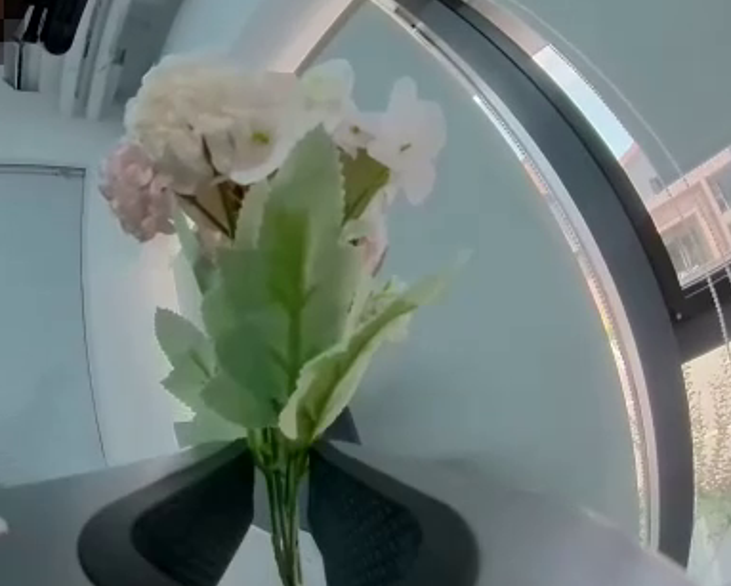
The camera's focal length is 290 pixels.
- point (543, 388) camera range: 34 centimeters
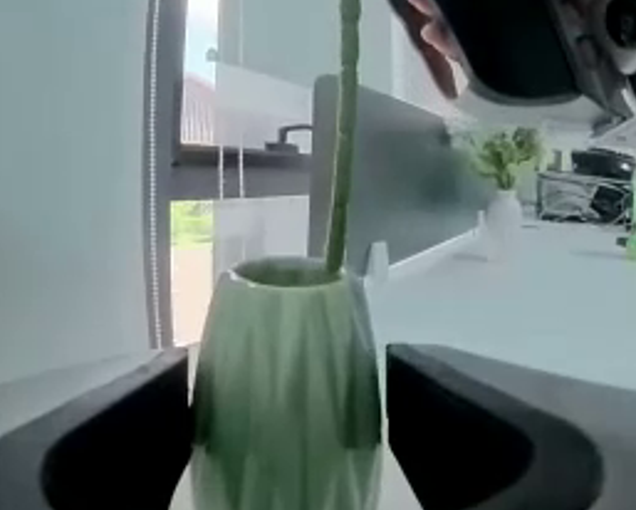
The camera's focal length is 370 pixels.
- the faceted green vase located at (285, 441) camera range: 10 centimeters
